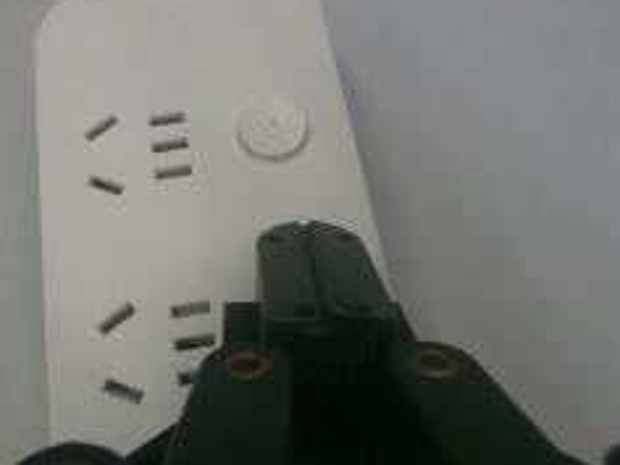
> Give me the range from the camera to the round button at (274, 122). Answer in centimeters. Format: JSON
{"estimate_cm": 12.1}
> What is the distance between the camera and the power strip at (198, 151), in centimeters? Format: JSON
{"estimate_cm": 12.1}
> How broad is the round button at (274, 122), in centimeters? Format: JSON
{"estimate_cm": 1.4}
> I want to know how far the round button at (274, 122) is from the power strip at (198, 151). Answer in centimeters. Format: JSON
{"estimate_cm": 1.7}
